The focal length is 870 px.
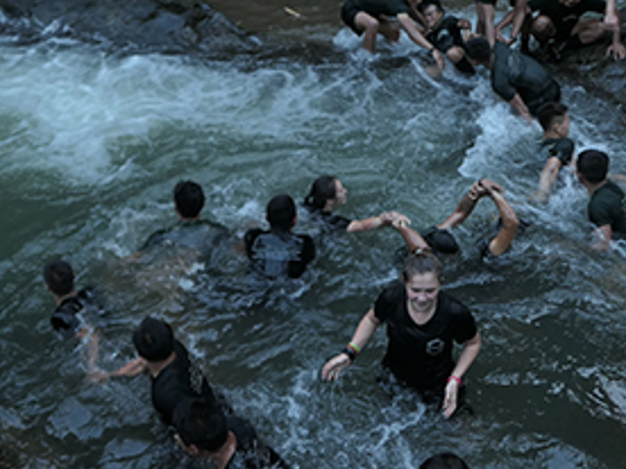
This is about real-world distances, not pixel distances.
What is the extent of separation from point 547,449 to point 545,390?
51 centimetres

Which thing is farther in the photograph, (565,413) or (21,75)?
(21,75)

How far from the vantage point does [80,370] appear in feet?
19.6

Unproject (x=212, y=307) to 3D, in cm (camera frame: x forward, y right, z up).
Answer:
(650, -76, -54)

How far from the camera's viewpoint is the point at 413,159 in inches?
327

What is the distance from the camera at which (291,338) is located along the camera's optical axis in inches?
245

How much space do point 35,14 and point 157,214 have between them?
4940mm

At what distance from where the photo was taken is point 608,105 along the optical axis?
8698 mm

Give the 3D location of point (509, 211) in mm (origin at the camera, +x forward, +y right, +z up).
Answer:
(6351, 1411, 167)

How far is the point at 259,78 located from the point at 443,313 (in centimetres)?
566

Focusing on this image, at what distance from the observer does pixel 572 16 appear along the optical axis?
9195 mm

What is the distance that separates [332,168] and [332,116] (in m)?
1.06

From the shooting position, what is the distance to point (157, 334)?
481 cm

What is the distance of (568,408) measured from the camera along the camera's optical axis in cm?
546

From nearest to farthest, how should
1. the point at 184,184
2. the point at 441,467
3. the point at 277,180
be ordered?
1. the point at 441,467
2. the point at 184,184
3. the point at 277,180

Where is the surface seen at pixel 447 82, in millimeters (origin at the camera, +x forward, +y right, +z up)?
(9557, 1473, 1669)

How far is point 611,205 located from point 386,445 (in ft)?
8.45

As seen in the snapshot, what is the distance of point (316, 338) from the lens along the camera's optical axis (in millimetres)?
6186

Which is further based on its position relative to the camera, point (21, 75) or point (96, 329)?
point (21, 75)

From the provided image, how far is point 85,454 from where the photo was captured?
5.39m

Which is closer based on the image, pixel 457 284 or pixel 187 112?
pixel 457 284

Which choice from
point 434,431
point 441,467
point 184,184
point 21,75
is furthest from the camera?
point 21,75

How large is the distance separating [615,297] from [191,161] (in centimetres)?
414
